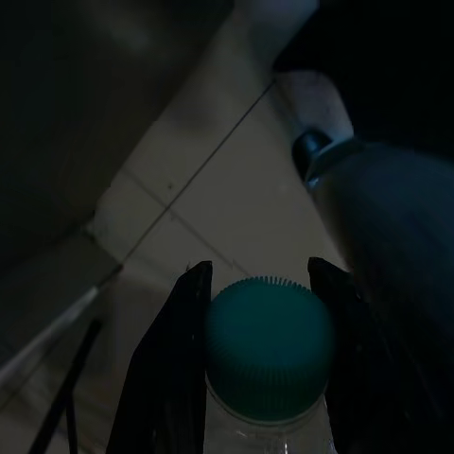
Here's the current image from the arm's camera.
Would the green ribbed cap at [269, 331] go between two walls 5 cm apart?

yes

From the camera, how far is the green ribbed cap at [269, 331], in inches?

3.1 in

